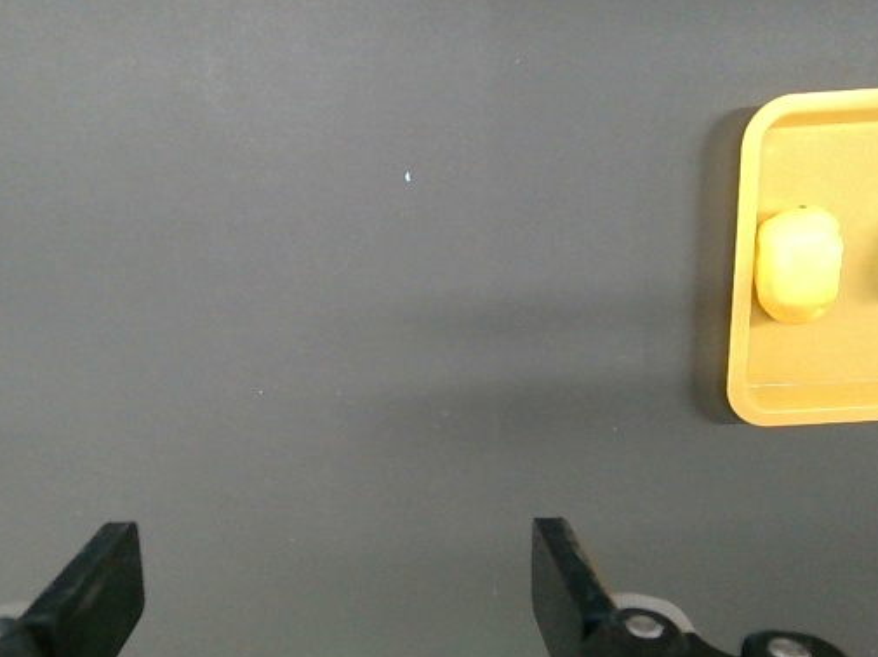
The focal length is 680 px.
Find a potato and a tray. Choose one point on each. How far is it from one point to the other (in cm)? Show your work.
Potato: pixel (797, 261), depth ≈ 50.1 cm
Tray: pixel (845, 397), depth ≈ 56.2 cm
Gap across the image ≈ 13.5 cm
Depth gap = 56.2 - 50.1 = 6.1 cm
Total distance = √(gap across the image² + depth gap²) = √(13.5² + 6.1²) = 14.8 cm
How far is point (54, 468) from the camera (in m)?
0.606
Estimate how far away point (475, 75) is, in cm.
52.1
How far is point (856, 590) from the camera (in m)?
0.622
